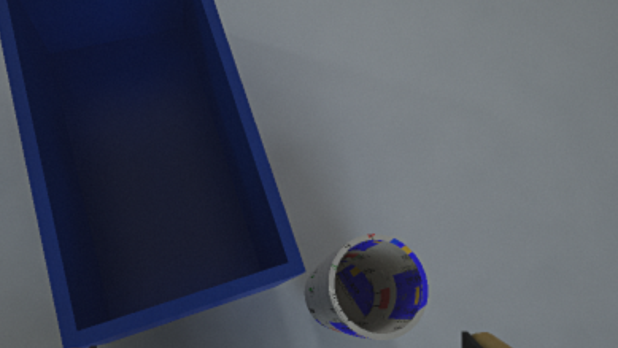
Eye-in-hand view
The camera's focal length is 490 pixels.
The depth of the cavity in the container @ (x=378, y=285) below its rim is 0.06 m.
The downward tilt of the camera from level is 69°.
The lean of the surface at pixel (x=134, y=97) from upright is 90°.
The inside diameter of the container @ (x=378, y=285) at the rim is 0.04 m.
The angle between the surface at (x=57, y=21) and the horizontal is 90°.
